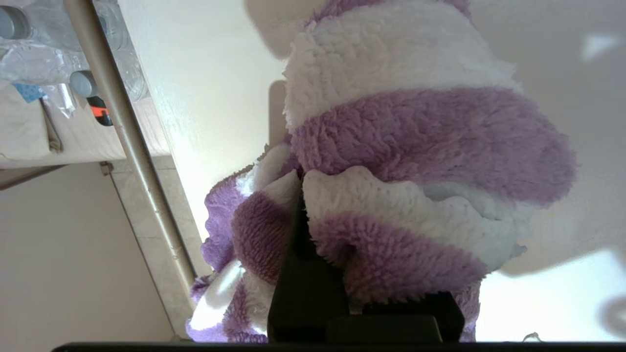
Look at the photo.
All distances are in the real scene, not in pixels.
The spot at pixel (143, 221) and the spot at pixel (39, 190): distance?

The Euclidean distance from the spot at pixel (143, 221) to the spot at pixel (39, 190) measures 0.361 metres.

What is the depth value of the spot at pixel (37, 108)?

The picture puts the spot at pixel (37, 108) at a depth of 0.653 metres.

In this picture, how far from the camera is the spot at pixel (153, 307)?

From where the picture was taken, the spot at pixel (153, 307) is about 1.435 metres away.

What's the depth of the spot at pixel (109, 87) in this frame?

The spot at pixel (109, 87) is at a depth of 0.177 metres.

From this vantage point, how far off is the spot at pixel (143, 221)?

Relative to the camera, the spot at pixel (143, 221) sits at a depth of 1.297 metres.

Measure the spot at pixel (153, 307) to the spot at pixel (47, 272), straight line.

The spot at pixel (47, 272) lies at a distance from the spot at pixel (153, 307) of about 0.515 metres.

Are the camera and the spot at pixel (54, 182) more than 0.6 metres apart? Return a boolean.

True

